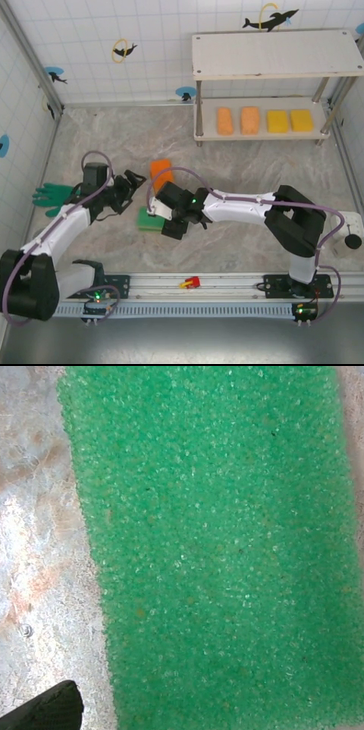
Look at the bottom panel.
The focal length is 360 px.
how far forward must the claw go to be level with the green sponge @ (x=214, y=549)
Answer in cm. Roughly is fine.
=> Approx. 4 centimeters.
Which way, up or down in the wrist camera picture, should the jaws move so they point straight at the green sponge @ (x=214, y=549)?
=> Shift up, then it points at the green sponge @ (x=214, y=549).
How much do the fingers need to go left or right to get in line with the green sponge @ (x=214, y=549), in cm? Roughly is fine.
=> It's 1 centimeter left.
